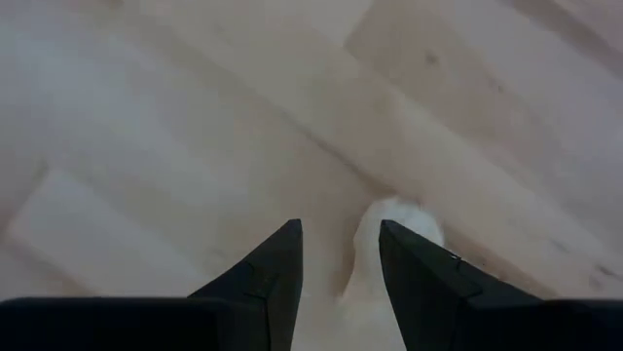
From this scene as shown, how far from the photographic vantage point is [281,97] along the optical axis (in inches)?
6.57

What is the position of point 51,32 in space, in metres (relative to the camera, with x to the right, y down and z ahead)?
(-0.135, -0.074, 0.161)

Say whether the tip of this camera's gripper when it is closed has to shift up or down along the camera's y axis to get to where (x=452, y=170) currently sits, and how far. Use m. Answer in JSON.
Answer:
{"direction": "up", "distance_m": 0.023}

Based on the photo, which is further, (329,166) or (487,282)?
(329,166)

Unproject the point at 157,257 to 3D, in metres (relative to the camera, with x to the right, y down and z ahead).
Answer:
(-0.082, 0.042, 0.165)

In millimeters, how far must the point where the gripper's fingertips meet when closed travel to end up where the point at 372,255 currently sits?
66

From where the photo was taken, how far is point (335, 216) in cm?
16.9

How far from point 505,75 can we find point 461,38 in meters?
0.031

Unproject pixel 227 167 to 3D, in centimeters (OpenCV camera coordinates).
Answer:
(-4.5, -0.6, 16.6)

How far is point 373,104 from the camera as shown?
169 mm

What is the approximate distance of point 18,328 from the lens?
3.6 centimetres

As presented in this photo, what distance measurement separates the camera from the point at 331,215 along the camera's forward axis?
16.9 cm

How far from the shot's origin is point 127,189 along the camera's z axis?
0.164 meters

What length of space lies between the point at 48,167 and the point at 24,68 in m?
0.051

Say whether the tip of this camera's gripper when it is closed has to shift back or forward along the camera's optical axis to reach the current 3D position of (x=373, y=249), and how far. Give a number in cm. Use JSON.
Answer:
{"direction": "forward", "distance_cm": 5.8}

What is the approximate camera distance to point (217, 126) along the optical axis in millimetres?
166

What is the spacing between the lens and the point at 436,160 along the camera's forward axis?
0.561 ft

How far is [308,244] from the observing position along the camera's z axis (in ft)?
0.553

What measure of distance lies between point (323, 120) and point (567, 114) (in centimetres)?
13.5

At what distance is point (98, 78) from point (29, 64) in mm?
35

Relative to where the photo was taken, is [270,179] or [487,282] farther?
[270,179]

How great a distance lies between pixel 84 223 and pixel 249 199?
0.087m

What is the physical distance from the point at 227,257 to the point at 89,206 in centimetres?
7.6

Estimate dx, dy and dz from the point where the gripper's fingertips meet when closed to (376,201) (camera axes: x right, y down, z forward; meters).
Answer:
(0.022, -0.006, 0.061)

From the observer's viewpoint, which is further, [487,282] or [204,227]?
[204,227]
